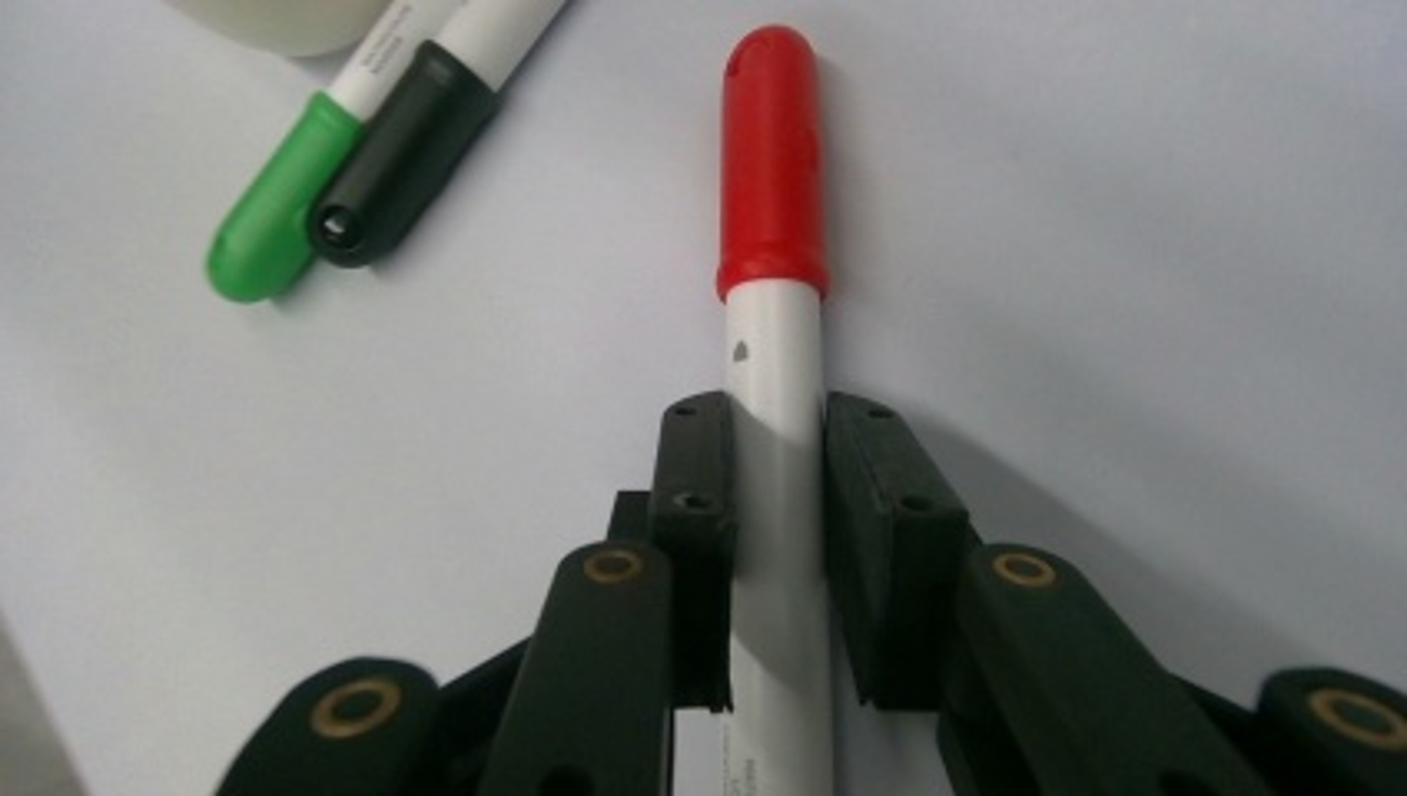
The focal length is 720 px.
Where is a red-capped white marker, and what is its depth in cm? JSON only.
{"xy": [774, 280], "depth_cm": 9.3}
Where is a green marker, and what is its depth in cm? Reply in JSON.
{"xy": [260, 250], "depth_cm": 15.0}
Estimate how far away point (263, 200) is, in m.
0.148
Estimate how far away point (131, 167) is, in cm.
18.8
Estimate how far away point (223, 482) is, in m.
0.158
